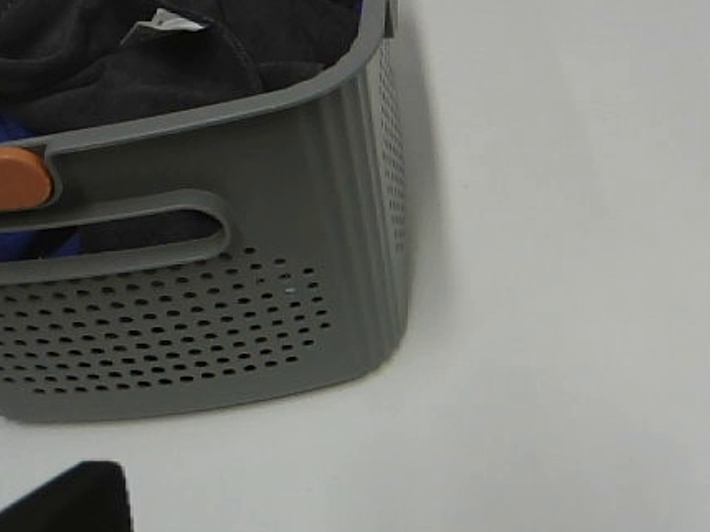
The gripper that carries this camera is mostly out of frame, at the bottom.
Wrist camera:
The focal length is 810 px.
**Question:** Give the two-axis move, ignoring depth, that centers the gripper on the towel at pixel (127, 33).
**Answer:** 16.7 cm to the left and 5.1 cm up.

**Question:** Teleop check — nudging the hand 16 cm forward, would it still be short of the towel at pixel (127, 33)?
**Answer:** Yes.

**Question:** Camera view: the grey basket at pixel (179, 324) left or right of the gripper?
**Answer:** Left.

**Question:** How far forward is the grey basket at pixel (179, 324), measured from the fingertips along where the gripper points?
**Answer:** ~24.3 cm.

